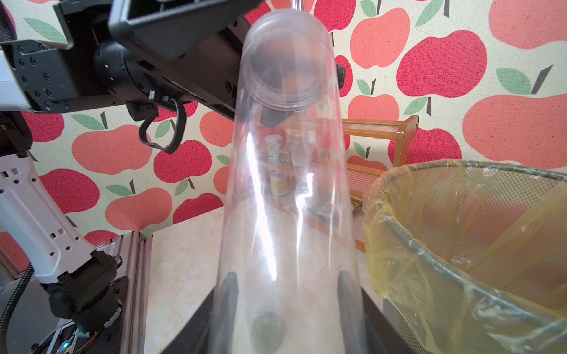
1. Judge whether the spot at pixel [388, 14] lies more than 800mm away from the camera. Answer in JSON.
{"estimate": false}
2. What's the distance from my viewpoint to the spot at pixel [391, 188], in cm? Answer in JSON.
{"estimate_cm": 26.6}
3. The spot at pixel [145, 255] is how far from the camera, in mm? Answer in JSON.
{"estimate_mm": 607}
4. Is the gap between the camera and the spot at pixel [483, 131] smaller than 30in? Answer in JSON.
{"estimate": true}
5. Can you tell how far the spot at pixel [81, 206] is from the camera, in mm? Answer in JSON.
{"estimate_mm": 602}
